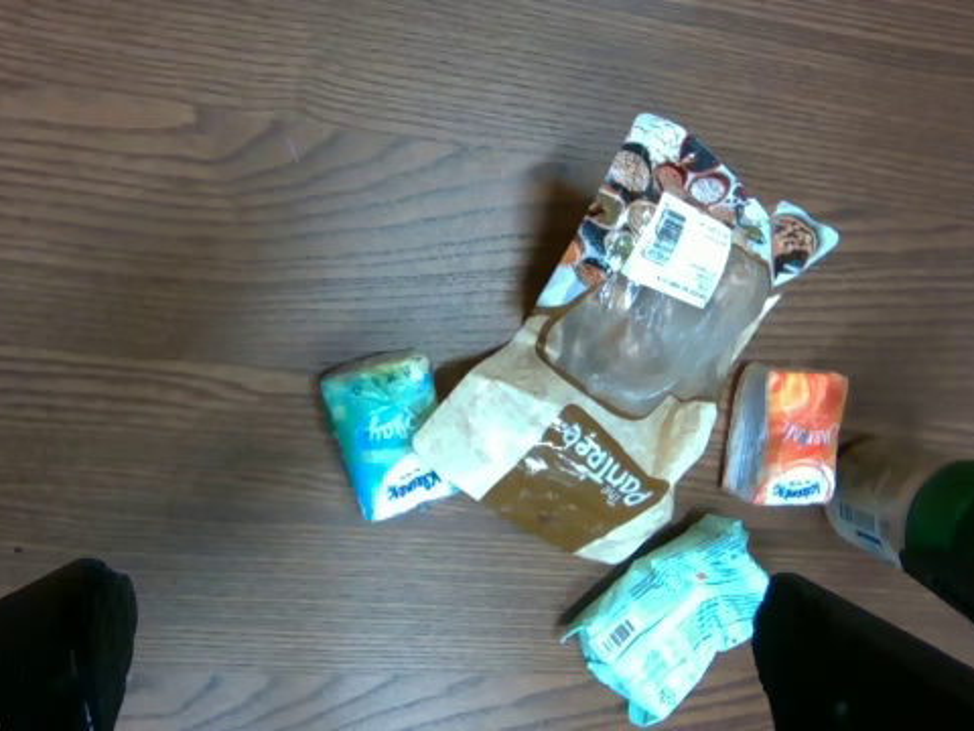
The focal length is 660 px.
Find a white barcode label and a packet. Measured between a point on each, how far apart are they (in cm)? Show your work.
White barcode label: pixel (682, 246), depth ≈ 29.4 cm
Packet: pixel (672, 616), depth ≈ 35.9 cm
Difference in the image plane ≈ 19.1 cm
Depth difference = 35.9 − 29.4 = 6.5 cm
Total distance = √(difference in the image plane² + depth difference²) = √(19.1² + 6.5²) = 20.2 cm
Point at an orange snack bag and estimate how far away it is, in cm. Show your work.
Pixel: (782, 449)
Opposite edges: (776, 504), (793, 369)
Size in pixels = √((793 − 776)² + (504 − 369)²) = 136 px
Real size ≈ 7.4 cm
Depth = focal length × real size ÷ size in pixels = 660 × 7.4 ÷ 136 = 35.9 cm
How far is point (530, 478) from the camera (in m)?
0.309
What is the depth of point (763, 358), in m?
0.379
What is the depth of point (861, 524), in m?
0.355
